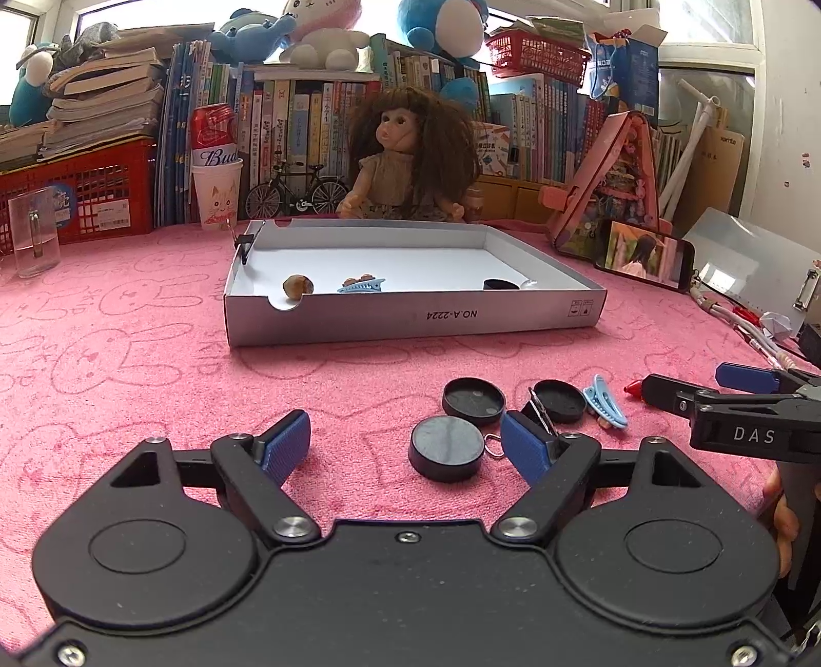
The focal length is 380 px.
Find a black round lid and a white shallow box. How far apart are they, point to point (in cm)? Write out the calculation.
Black round lid: pixel (447, 454), depth ≈ 15.1 cm
White shallow box: pixel (411, 321), depth ≈ 25.0 cm
Difference across the image ≈ 5.7 cm
Depth difference = 25.0 − 15.1 = 9.9 cm
Distance = √(difference across the image² + depth difference²) = √(5.7² + 9.9²) = 11.4 cm
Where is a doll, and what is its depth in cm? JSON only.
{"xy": [406, 159], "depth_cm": 51.2}
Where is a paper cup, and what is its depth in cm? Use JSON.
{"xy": [216, 198], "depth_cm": 46.1}
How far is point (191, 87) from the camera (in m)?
0.419
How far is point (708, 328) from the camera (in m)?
0.350
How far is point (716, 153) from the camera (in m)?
0.589
